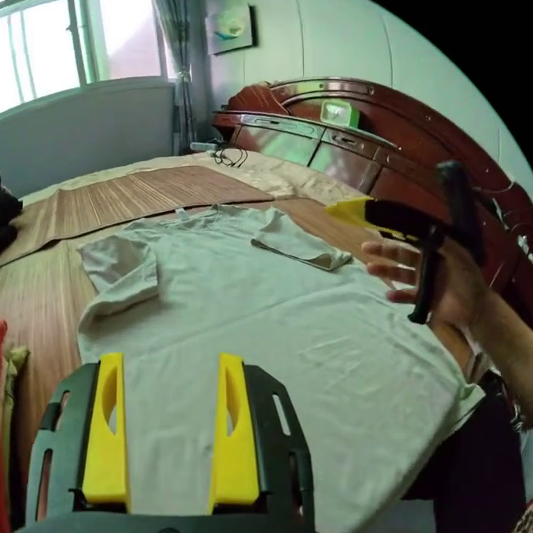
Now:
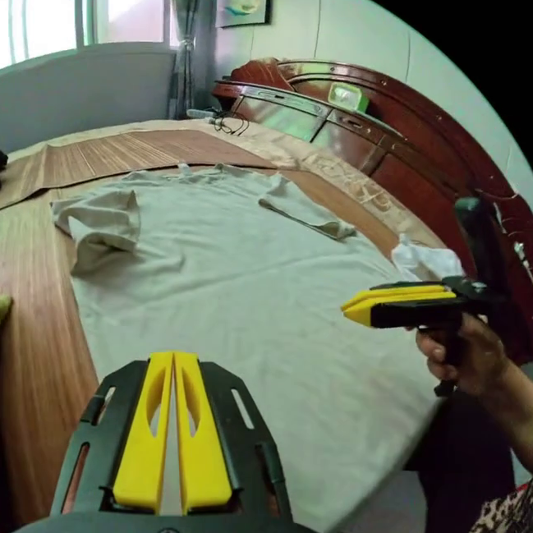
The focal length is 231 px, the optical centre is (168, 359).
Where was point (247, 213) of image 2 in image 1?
[239, 255]
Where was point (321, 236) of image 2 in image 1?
[314, 269]
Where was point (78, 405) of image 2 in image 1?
hidden
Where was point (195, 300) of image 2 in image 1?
[184, 351]
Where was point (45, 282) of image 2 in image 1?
[56, 334]
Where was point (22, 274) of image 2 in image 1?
[36, 327]
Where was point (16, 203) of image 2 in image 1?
[30, 253]
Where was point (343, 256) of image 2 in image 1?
[336, 289]
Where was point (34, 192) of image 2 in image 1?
[47, 243]
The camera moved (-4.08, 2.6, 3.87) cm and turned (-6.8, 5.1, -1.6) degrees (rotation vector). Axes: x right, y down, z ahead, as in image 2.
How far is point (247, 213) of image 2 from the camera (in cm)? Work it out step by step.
Same point in image 1: (239, 255)
Lens distortion: too large to triangulate
Depth by eye ≈ 41.5 cm
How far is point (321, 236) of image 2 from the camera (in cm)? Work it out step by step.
Same point in image 1: (314, 269)
Lens distortion: too large to triangulate
Depth by eye ≈ 39.7 cm
